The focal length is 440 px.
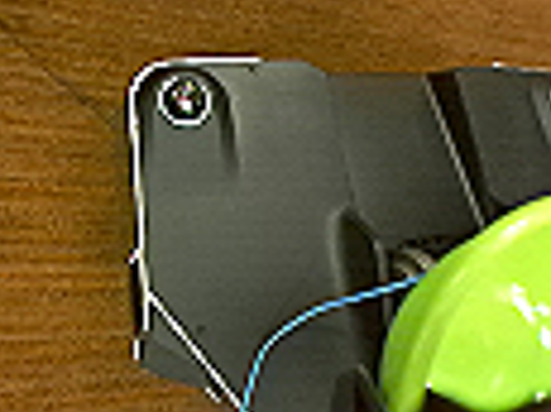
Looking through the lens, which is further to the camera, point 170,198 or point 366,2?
point 366,2

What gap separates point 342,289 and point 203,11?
1.931ft

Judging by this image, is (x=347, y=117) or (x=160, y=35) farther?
(x=160, y=35)

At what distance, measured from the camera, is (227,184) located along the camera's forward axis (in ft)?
1.501

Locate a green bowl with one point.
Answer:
(548, 318)

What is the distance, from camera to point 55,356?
67.0 cm

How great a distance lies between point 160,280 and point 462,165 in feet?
1.366

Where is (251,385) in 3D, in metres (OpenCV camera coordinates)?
(-0.021, 0.164, 0.399)

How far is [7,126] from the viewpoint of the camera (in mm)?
691

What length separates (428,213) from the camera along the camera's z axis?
546 mm

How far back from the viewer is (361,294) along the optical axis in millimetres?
413

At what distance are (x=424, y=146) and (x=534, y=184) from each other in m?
0.156

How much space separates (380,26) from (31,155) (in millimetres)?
684

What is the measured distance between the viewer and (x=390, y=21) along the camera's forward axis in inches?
34.65

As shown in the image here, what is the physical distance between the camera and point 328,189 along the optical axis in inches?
18.88

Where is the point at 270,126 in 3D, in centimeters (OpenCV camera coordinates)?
(-0.5, -8.9, 48.8)

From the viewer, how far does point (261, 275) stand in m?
0.437

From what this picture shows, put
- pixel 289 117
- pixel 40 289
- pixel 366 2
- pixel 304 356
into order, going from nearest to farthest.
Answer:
pixel 304 356 → pixel 289 117 → pixel 40 289 → pixel 366 2
